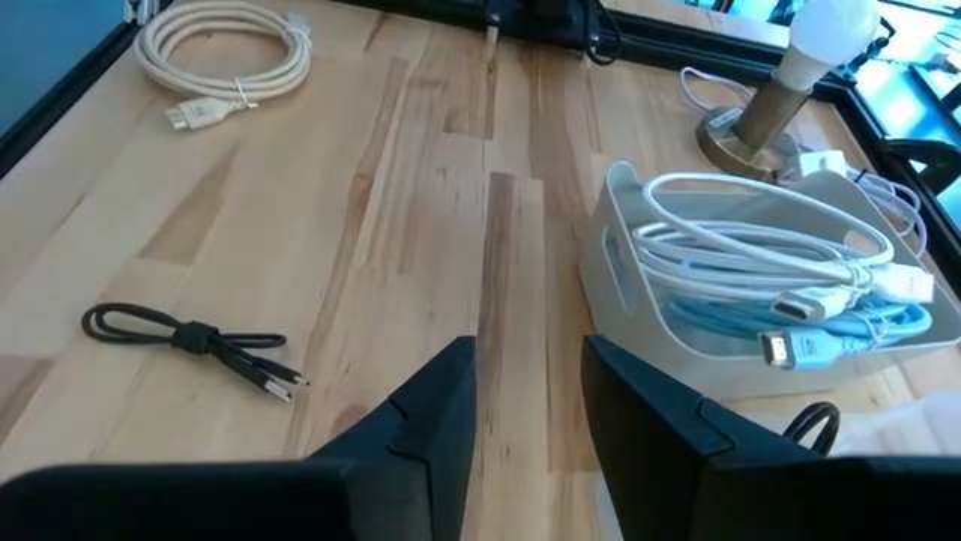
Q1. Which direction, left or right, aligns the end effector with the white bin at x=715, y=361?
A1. right

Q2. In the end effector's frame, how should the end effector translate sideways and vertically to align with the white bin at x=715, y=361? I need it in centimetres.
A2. right 9.5 / down 6.4

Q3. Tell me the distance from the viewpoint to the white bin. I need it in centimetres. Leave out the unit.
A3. 22.9

